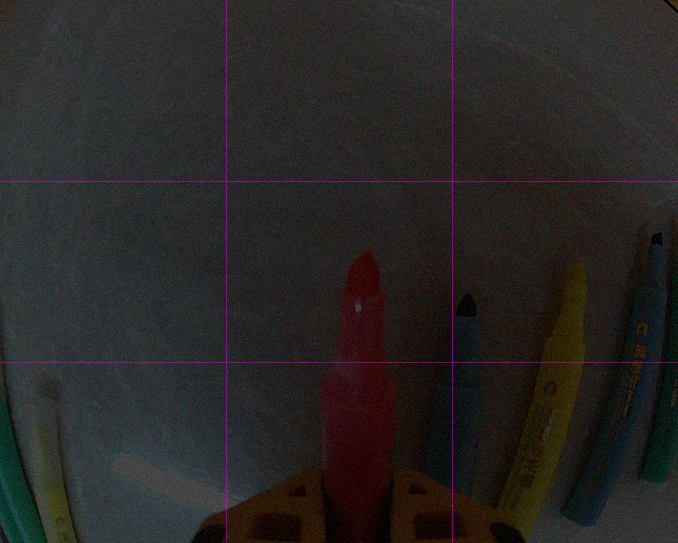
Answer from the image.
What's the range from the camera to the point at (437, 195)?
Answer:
11.5 cm
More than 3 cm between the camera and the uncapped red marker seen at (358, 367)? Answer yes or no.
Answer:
yes
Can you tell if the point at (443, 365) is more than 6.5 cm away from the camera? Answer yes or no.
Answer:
yes
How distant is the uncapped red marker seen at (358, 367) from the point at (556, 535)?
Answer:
12.5 cm
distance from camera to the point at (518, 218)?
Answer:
11.5 cm
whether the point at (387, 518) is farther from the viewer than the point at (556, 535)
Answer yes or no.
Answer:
no
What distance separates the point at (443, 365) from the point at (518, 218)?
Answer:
5.5 cm
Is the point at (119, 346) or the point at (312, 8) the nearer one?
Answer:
the point at (119, 346)
